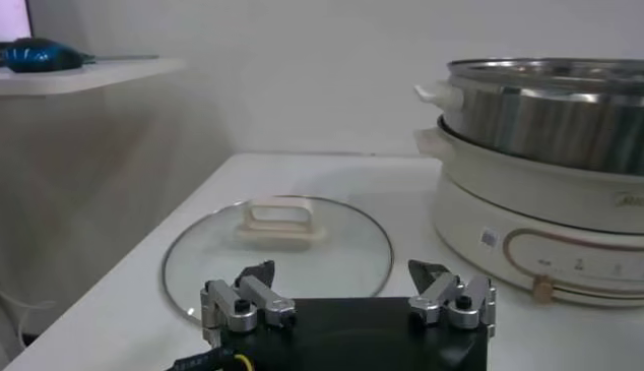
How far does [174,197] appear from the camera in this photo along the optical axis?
839 millimetres

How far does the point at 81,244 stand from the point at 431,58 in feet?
3.310

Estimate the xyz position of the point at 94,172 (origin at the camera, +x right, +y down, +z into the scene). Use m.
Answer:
(-0.563, -0.033, 0.826)

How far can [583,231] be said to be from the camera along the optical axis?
0.296m

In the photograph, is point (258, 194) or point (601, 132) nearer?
point (601, 132)

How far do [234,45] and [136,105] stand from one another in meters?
0.269

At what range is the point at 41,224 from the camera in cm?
90.1

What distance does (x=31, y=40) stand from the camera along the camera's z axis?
0.421 m

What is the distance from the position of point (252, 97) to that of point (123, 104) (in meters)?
0.298

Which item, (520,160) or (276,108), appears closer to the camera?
(520,160)

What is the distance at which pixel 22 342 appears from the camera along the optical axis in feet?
3.603

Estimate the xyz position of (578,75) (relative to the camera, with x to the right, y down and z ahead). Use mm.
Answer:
(358, -153, 458)

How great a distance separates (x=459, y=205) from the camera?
0.385 metres

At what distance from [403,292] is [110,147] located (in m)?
0.766

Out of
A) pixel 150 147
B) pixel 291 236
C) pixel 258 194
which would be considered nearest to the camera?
pixel 291 236

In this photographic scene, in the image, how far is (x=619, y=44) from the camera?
0.619 metres

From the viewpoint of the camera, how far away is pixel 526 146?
0.979ft

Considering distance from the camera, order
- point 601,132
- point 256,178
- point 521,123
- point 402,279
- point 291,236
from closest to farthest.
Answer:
point 601,132, point 521,123, point 402,279, point 291,236, point 256,178

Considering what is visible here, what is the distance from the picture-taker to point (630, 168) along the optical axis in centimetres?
26.2

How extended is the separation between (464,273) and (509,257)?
0.059 metres

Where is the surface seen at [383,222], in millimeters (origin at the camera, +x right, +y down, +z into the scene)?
(91, 54, 495)

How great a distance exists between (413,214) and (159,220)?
0.667 m

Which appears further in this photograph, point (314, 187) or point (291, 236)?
point (314, 187)
